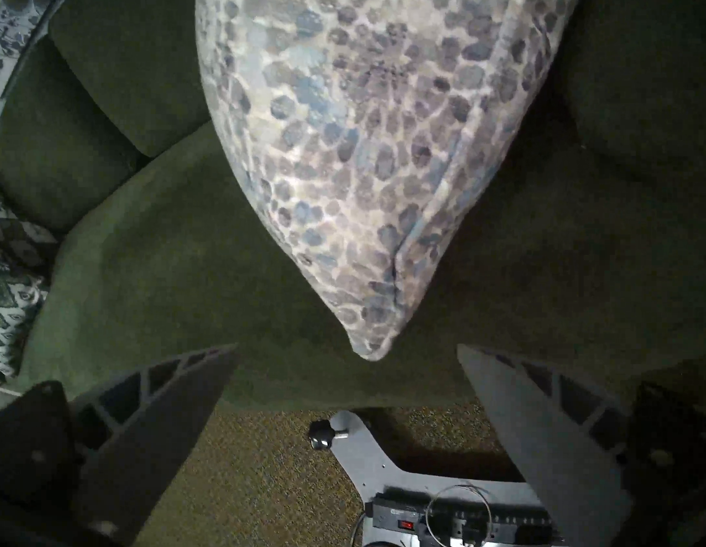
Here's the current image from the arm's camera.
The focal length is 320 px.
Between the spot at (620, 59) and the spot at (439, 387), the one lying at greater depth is the spot at (439, 387).
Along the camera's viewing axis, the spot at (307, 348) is 30.6 cm out.
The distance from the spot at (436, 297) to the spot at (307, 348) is 13.6 cm.
